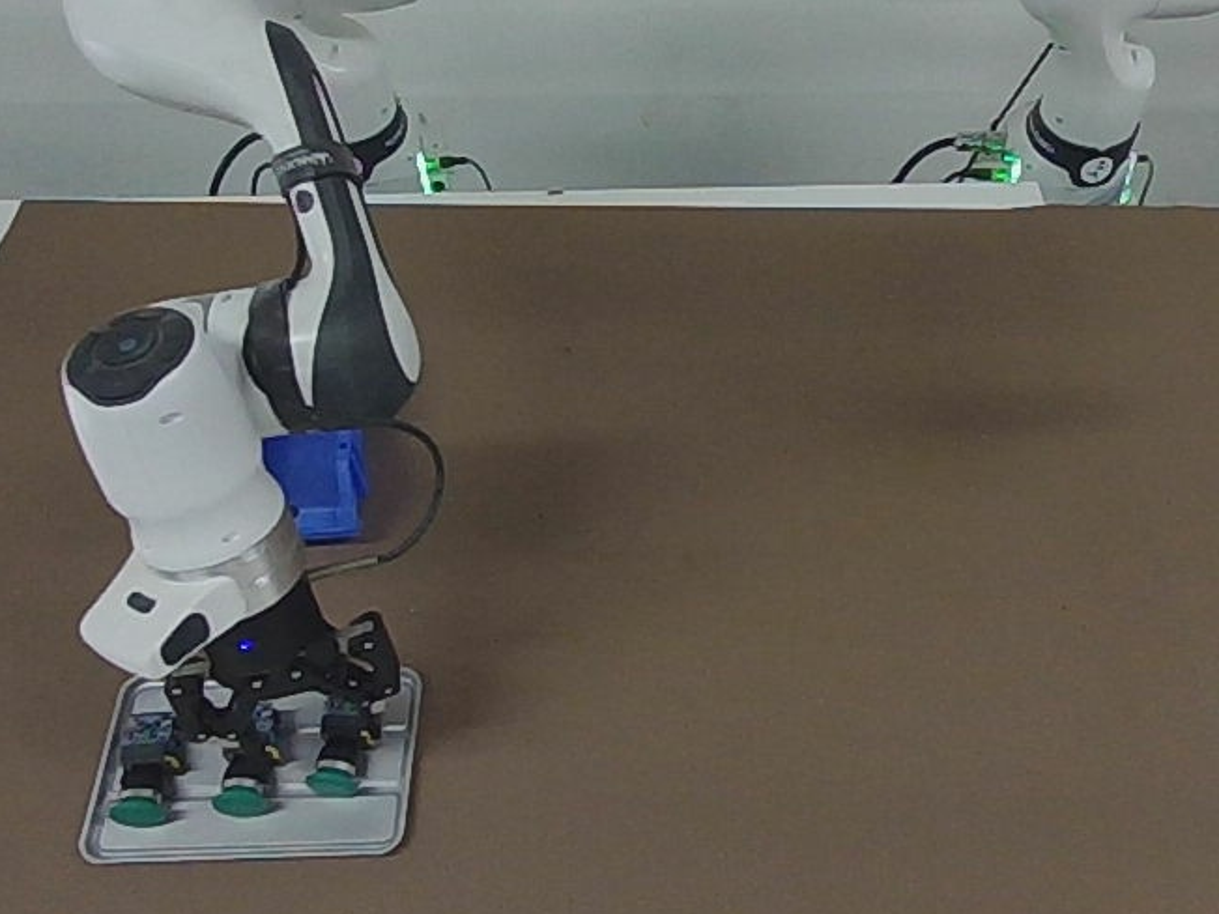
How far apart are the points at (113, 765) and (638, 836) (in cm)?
40.1
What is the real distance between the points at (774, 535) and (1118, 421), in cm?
35.0
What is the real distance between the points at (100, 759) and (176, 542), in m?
0.336
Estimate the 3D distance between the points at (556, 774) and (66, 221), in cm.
81.0
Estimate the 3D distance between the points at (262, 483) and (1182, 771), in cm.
70.4
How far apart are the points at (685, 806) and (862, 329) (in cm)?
50.2
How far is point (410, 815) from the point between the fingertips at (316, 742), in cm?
9.3
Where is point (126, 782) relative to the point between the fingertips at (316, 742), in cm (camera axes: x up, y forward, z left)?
-3.6, 2.7, 15.1
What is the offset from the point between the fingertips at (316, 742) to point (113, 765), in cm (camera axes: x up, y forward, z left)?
-2.9, 4.4, 16.9
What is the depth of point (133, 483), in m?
0.620
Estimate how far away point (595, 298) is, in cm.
117.0
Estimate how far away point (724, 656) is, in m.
0.944
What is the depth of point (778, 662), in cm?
94.2
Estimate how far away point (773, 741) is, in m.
0.903
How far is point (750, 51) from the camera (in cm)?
182.6
